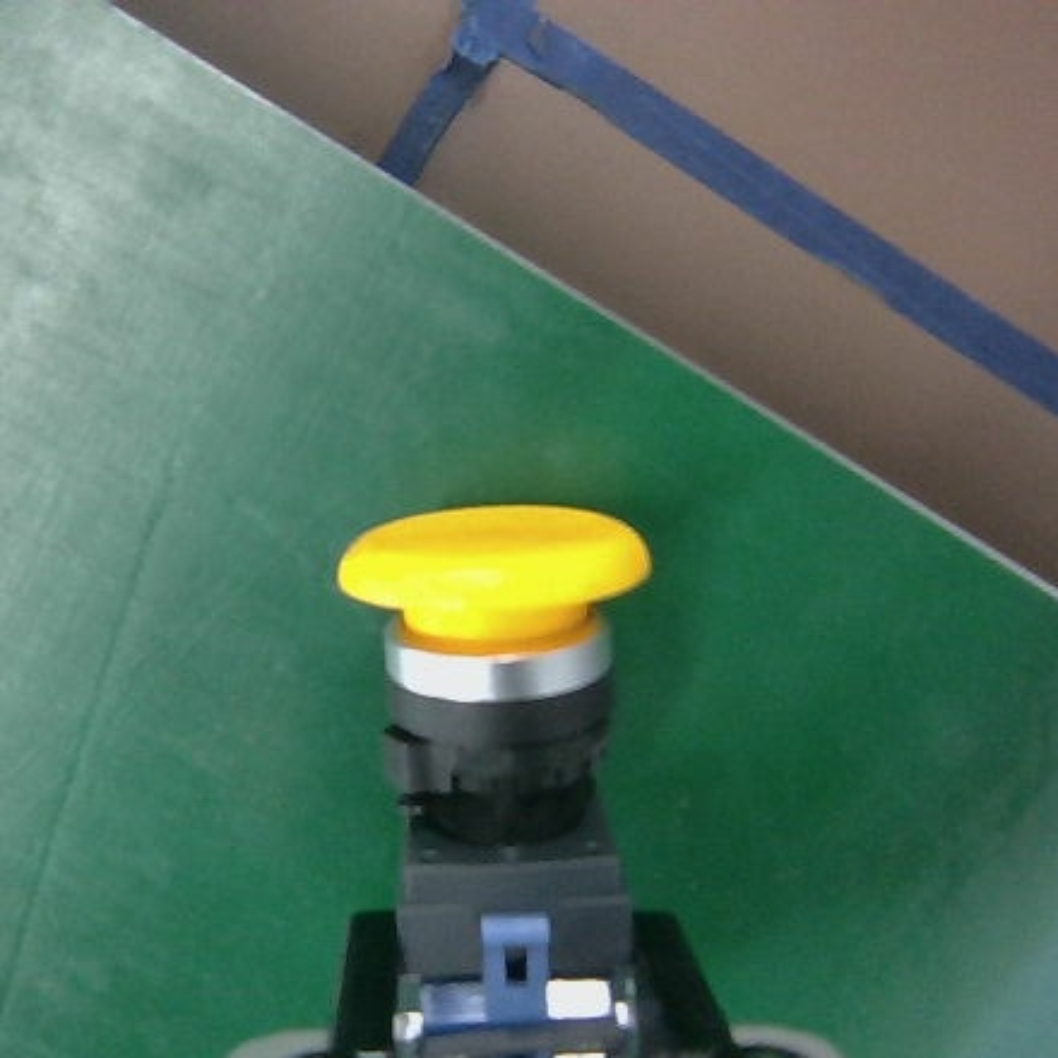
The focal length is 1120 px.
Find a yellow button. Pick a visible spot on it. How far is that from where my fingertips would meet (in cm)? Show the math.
Where the fingertips would meet: pixel (510, 979), depth ~ 16.0 cm
Yellow button: pixel (489, 578), depth ~ 13.8 cm
Forward = object depth - fingertip depth = 13.8 - 16.0 = -2.2 cm
Right of the fingertips ~ -0.4 cm
Down from the fingertips ~ -5.8 cm
Distance = sqrt(forward**2 + right**2 + down**2) = sqrt((-2.2)**2 + (-0.4)**2 + (-5.8)**2) = 6.2 cm
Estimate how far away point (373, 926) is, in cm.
15.2
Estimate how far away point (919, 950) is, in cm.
17.2
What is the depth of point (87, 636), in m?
0.17
